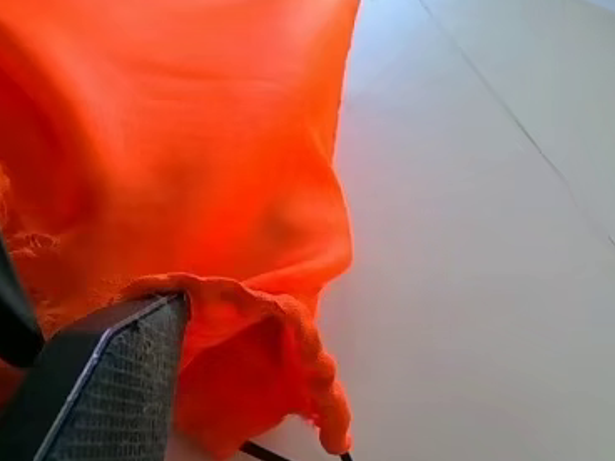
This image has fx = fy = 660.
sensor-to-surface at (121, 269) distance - 11.5cm
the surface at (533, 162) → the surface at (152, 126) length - 24.2cm
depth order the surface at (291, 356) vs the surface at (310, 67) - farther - The surface at (310, 67)
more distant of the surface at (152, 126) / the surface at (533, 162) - The surface at (533, 162)
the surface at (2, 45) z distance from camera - 14.8cm
